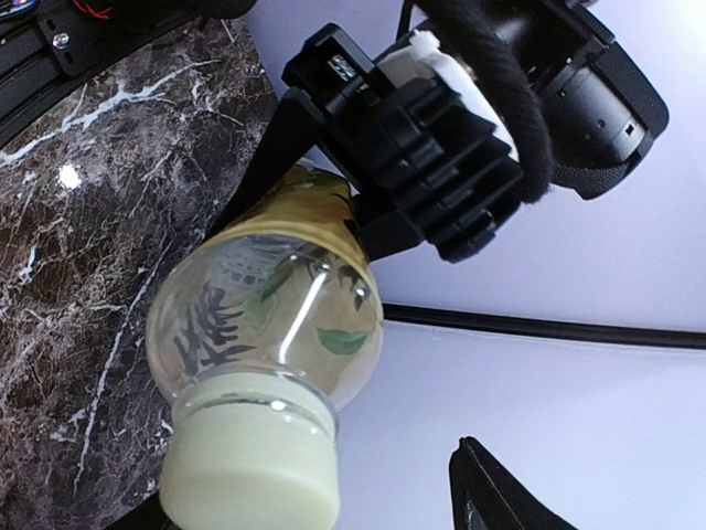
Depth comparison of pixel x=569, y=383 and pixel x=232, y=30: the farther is pixel x=569, y=383.
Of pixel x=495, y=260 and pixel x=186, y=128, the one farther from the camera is pixel x=495, y=260.
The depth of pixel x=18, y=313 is 218mm.
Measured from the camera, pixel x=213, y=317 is 73mm away.
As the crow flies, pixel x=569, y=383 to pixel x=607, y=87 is 700mm.
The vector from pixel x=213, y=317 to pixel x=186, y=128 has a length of 358mm.
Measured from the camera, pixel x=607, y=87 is 133mm away.
